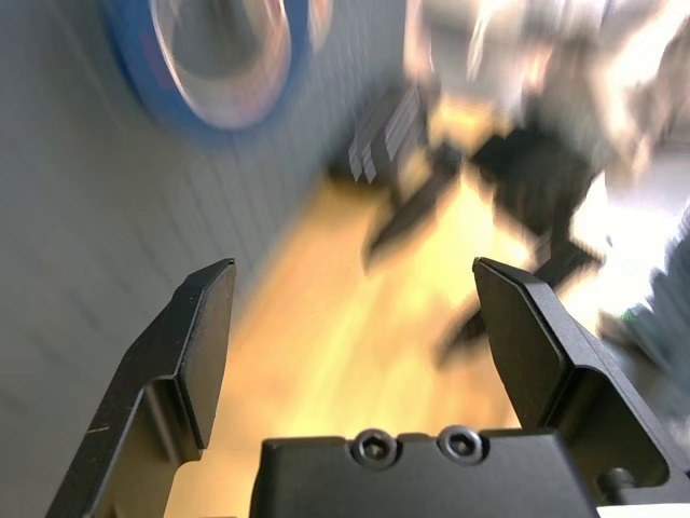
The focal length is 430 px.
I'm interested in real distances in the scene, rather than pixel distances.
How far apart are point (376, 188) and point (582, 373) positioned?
0.40 m

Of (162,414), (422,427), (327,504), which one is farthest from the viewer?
(422,427)

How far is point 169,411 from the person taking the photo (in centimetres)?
8.3

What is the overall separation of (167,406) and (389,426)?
0.26 meters

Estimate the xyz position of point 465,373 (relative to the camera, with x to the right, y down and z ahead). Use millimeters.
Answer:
(94, 87, 330)

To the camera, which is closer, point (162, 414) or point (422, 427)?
point (162, 414)

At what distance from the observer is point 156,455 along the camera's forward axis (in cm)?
8.0

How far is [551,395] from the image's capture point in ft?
0.28

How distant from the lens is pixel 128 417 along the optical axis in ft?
0.23

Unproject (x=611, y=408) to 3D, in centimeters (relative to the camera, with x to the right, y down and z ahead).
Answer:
(4.8, 2.7, 7.7)

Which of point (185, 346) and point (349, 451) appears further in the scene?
point (185, 346)

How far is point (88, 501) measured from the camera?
0.195 ft

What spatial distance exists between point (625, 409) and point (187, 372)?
8.0 centimetres

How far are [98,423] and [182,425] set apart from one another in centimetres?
2.0

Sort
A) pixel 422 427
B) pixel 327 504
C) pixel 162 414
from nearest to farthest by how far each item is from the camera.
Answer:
1. pixel 327 504
2. pixel 162 414
3. pixel 422 427

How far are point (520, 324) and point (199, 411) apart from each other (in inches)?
2.97

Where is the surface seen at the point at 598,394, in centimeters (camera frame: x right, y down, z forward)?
(4.8, 2.5, 8.0)

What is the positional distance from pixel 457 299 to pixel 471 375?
0.07m

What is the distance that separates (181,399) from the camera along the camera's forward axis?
8.2cm

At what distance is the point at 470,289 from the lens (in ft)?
1.24

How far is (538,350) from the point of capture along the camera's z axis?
9.1 cm

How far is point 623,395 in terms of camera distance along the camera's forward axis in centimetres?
7.4

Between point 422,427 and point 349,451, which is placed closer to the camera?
point 349,451
